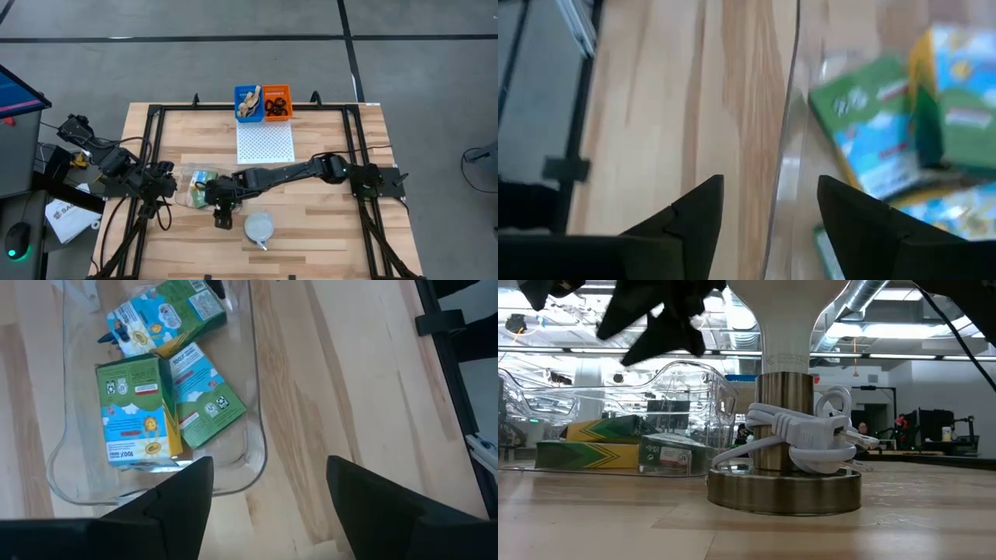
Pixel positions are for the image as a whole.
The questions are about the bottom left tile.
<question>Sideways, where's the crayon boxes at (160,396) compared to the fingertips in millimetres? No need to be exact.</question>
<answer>left: 97 mm</answer>
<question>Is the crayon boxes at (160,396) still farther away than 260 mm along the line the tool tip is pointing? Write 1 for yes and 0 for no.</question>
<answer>0</answer>
